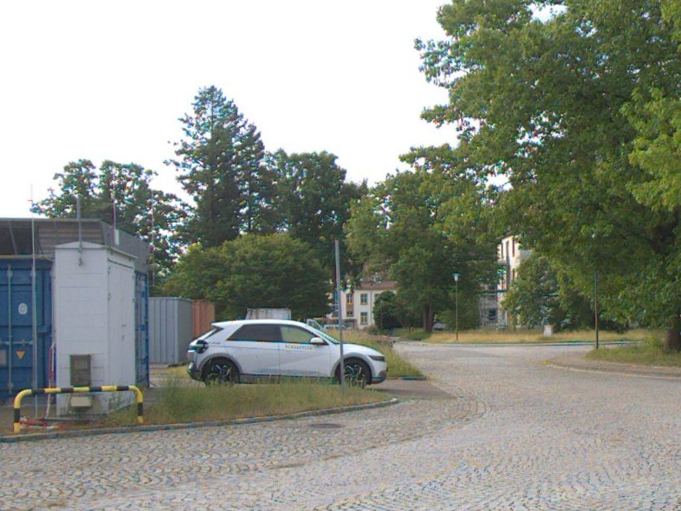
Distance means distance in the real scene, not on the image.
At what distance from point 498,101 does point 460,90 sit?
6355 mm

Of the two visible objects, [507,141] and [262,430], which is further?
[507,141]

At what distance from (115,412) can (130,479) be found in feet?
18.5

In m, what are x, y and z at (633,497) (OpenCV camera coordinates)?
(2.53, 1.99, 10.48)

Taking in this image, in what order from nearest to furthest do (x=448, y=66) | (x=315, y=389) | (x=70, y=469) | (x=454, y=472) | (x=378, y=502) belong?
(x=378, y=502)
(x=454, y=472)
(x=70, y=469)
(x=315, y=389)
(x=448, y=66)

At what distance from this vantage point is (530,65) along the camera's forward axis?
38.9 meters

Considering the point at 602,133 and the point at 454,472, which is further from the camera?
the point at 602,133

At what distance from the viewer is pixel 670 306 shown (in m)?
40.8

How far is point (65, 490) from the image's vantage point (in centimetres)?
1365

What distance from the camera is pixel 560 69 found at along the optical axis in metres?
41.5

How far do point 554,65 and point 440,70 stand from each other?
1007 centimetres

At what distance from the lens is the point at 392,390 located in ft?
98.1

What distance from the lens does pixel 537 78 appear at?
138ft

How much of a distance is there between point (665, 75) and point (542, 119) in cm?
1022

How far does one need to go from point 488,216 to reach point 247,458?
29752 millimetres

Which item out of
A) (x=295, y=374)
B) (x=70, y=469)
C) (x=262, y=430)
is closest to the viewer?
(x=70, y=469)

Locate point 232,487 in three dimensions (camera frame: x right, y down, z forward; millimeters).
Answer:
(-1120, 2320, 13198)

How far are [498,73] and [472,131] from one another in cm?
470

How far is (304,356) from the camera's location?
2885cm

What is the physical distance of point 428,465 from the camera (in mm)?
13659

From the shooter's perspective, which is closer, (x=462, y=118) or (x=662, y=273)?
(x=662, y=273)

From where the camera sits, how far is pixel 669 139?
32.7 meters

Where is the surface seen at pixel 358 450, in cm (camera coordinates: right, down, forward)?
(25, 255, 1713)
